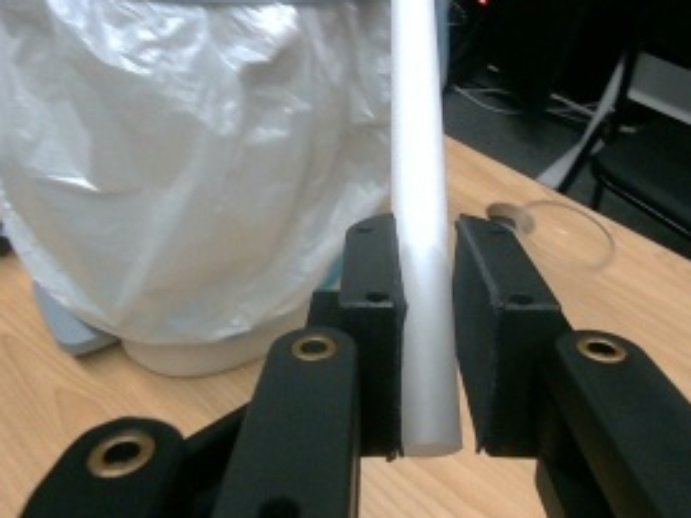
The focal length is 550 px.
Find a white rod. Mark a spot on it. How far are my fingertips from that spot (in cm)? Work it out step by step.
Where the fingertips would meet: at (413, 270), depth ≈ 11.2 cm
White rod: at (428, 369), depth ≈ 9.2 cm
Ahead = object depth - fingertip depth = 9.2 - 11.2 = -2.0 cm
Right of the fingertips ≈ 0.1 cm
Down from the fingertips ≈ 1.5 cm
Straight-line distance = sqrt(ahead^2 + right^2 + down^2) = sqrt((-2.0)^2 + 0.1^2 + 1.5^2) = 2.5 cm
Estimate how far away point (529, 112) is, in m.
2.121
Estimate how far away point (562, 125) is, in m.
2.089
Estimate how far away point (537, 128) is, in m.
2.035
